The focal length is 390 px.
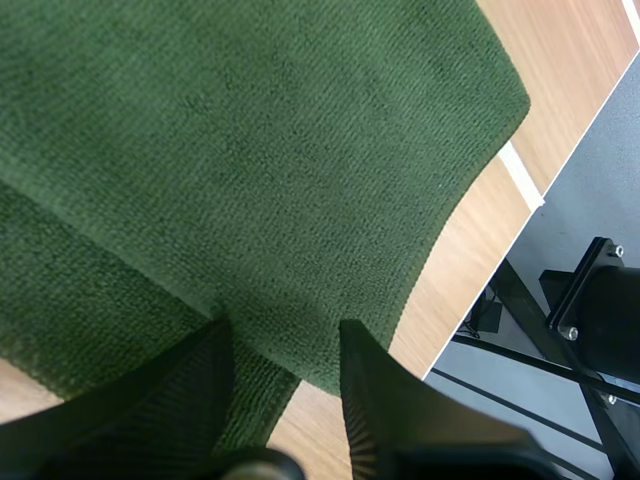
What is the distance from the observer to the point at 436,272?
18.6cm

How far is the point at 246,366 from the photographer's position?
0.117 meters

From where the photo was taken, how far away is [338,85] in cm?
13.6

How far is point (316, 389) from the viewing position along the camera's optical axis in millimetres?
156

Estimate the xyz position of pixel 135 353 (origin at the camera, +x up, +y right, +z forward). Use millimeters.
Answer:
(-31, -52, 104)

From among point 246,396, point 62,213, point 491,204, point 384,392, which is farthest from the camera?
point 491,204

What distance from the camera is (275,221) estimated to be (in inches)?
4.67

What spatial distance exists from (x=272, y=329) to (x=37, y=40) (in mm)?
95

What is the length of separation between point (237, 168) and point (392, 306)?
0.072m

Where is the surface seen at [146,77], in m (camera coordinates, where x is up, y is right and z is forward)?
(0.042, -0.047, 0.100)

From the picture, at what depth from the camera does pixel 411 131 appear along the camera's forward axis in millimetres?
150

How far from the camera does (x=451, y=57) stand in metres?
0.147

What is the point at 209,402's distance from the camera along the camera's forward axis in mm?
95

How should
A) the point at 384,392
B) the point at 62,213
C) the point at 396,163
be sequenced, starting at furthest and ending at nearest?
the point at 396,163
the point at 62,213
the point at 384,392

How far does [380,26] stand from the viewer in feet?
0.472

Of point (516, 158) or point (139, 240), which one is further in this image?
point (516, 158)

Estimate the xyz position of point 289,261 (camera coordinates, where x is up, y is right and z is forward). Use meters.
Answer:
(-0.007, -0.012, 0.122)

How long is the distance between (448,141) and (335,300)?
8.1 cm

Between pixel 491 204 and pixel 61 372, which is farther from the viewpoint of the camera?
pixel 491 204

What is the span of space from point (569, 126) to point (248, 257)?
0.223m

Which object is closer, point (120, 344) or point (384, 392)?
point (384, 392)

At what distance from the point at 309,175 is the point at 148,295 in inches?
2.33
